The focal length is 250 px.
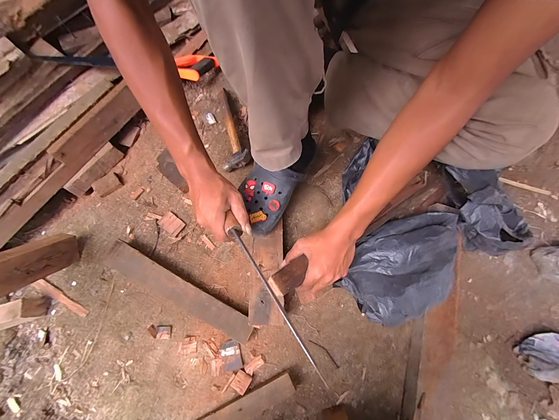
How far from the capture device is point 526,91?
11.62 inches

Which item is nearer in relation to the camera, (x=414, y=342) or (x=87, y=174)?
(x=414, y=342)

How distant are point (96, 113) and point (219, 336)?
1.903 feet

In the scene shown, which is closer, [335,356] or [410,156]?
[410,156]

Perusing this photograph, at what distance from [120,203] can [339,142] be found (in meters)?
0.571

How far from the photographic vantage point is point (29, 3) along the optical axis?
62.5 cm

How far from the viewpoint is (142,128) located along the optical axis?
2.199 ft

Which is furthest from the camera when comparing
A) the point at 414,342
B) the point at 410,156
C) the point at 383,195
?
the point at 414,342

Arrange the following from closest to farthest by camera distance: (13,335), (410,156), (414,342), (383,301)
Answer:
(410,156)
(383,301)
(414,342)
(13,335)

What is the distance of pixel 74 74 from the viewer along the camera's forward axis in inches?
25.92

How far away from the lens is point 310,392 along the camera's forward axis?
46.0cm

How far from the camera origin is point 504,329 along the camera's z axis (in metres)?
0.483

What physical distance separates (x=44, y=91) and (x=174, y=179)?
0.429 meters

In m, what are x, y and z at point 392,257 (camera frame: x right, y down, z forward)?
(0.210, 0.089, 0.461)

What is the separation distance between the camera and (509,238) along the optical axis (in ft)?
1.368

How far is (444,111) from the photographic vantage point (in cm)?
29.3

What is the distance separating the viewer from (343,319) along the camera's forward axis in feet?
1.637

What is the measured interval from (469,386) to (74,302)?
0.796 meters

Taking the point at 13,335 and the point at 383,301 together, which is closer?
the point at 383,301

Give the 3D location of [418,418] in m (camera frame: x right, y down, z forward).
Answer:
(0.228, 0.340, 0.404)

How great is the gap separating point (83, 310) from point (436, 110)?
28.56 inches

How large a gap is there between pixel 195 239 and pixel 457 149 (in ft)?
1.691

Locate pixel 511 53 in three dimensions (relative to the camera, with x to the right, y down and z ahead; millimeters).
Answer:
(218, -147, 232)
